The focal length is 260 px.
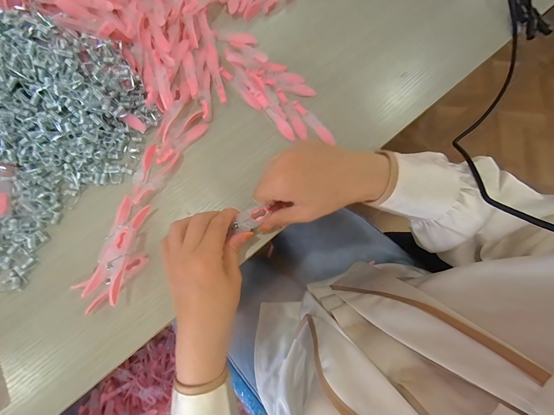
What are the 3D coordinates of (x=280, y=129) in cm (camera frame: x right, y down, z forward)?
(0.4, -10.1, 33.6)

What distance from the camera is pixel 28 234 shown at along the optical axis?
11.60 inches

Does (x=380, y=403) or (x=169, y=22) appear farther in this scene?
(x=169, y=22)

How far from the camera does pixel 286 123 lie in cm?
33.3

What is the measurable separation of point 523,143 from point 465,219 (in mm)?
1276

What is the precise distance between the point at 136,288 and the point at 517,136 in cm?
152.4

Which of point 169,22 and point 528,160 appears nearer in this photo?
point 169,22

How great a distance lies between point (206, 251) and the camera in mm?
244

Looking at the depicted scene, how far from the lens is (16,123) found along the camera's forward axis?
0.994 feet

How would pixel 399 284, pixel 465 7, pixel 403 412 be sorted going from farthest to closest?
pixel 465 7 → pixel 399 284 → pixel 403 412

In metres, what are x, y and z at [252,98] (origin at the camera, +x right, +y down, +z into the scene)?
(-0.032, -0.144, 0.343)

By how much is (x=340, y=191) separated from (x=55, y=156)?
337mm

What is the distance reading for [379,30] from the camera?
1.717ft

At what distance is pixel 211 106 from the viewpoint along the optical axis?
34.0cm

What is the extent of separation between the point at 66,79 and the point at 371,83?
573 millimetres

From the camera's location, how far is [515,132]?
1128mm

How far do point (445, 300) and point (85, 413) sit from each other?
93.8cm

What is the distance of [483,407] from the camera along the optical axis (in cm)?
16.4

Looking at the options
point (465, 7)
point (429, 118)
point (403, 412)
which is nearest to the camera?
point (403, 412)

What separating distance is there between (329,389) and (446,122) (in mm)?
1232

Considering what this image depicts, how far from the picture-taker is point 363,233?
0.49m

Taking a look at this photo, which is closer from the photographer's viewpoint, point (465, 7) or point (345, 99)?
point (465, 7)

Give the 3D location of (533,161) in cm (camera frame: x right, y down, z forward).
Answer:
(113.6, -20.6, 115.1)
